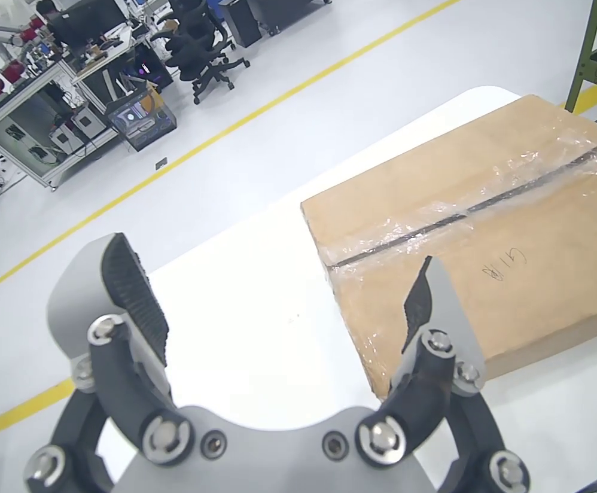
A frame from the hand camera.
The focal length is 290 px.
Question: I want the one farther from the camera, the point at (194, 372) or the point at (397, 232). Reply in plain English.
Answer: Of the point at (194, 372) and the point at (397, 232), the more remote from the camera is the point at (194, 372).

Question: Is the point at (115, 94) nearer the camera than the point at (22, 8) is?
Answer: yes

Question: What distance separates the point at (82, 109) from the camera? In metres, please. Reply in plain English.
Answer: Looking through the camera, the point at (82, 109) is about 2.6 meters away.

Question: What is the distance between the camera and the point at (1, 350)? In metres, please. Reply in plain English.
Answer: The scene depth at the point at (1, 350) is 1.6 meters.

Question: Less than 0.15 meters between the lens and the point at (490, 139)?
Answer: no

